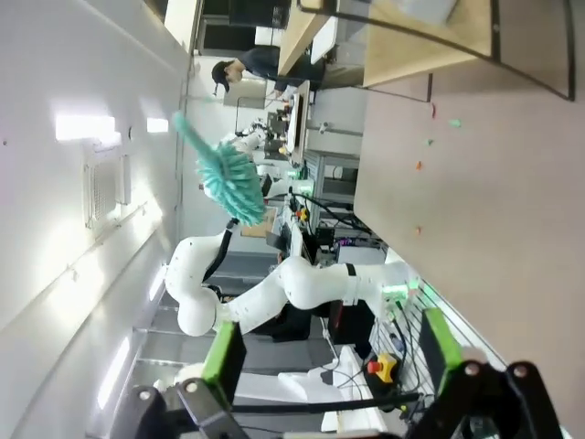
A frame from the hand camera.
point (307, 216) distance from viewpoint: 2.4 m
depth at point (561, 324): 0.3 m
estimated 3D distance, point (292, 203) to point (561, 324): 2.5 m
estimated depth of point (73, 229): 2.2 m
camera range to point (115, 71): 2.7 m
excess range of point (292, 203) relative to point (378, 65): 2.3 m
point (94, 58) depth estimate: 2.2 m
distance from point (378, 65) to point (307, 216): 1.8 m
